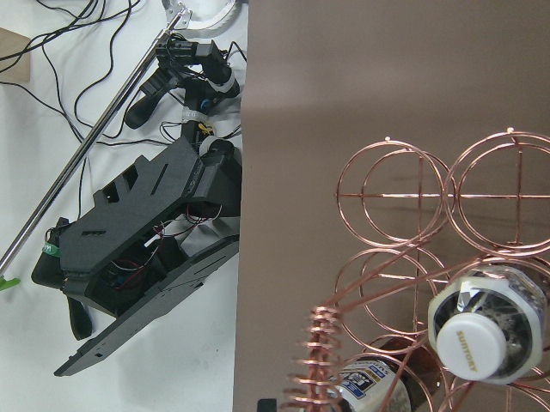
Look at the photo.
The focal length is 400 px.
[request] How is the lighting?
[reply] Fairly even, with soft reflections
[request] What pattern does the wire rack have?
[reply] It has concentric circles of copper-coloured wire.
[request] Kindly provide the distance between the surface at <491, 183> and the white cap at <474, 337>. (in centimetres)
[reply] approx. 24.1 centimeters
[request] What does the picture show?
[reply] A copper-coloured wire rack holding jars stands over a brown surface, with black robotic parts, cables and a metal rod on a white surface to the left.
